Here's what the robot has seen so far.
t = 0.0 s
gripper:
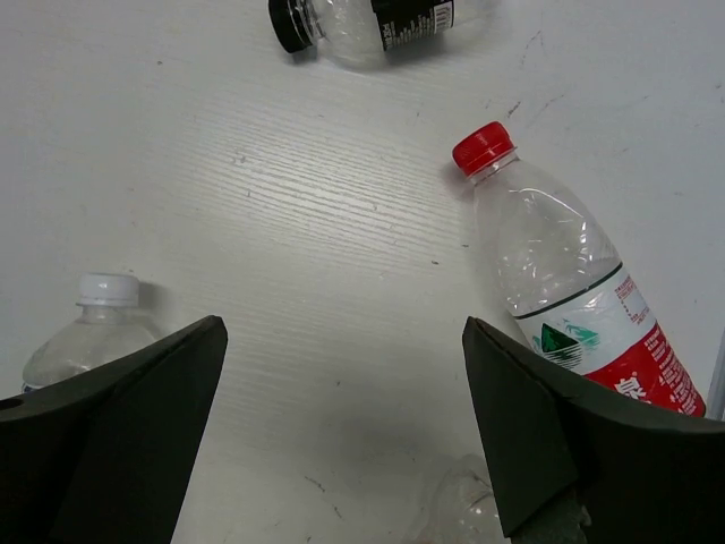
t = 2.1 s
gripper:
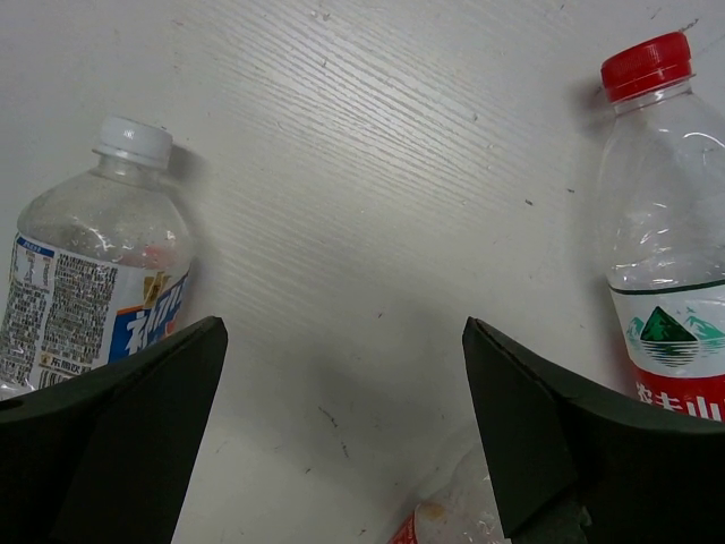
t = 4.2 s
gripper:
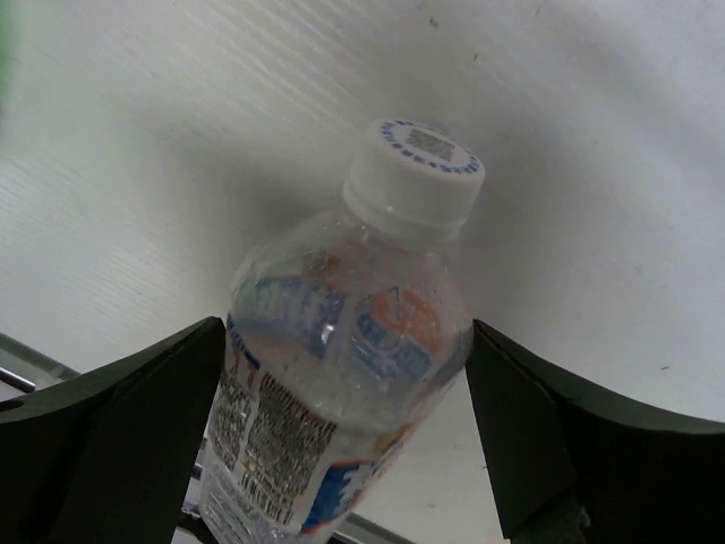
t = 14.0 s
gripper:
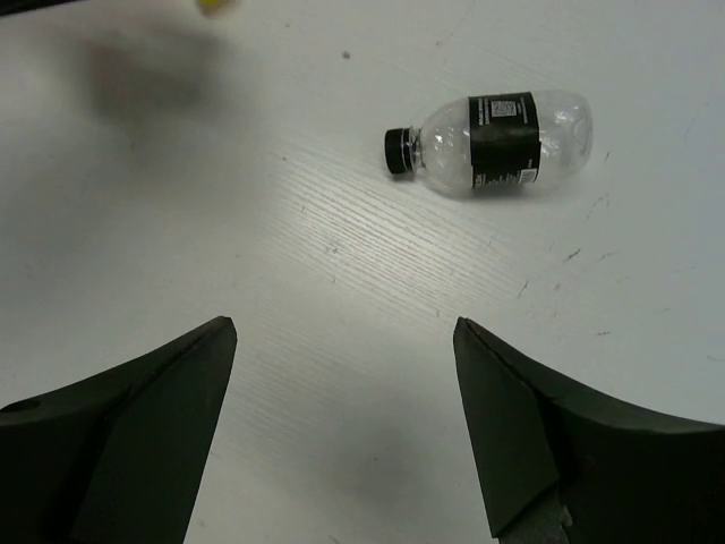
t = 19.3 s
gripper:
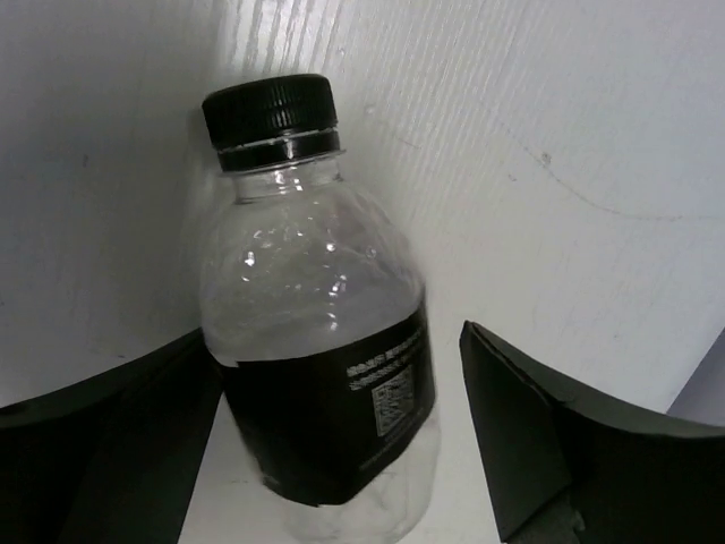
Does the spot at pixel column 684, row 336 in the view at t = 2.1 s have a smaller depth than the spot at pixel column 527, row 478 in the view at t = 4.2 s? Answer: no
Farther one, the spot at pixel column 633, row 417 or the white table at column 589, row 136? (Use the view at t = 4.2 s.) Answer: white table at column 589, row 136
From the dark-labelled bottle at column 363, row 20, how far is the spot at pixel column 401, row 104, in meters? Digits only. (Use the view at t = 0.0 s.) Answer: 0.056
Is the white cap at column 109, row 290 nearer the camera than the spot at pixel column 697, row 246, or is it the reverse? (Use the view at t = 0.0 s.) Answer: white cap at column 109, row 290
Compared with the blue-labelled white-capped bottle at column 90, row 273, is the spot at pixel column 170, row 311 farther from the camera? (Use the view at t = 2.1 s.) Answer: yes
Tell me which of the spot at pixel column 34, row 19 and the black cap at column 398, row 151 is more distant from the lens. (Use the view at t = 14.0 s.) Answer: spot at pixel column 34, row 19
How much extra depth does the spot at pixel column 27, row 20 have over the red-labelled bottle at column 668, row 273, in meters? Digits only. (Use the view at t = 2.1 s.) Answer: 0.042
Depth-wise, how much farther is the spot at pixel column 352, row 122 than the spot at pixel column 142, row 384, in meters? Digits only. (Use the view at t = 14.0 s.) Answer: 0.258
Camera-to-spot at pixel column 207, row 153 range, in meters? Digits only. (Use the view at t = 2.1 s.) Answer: 0.234
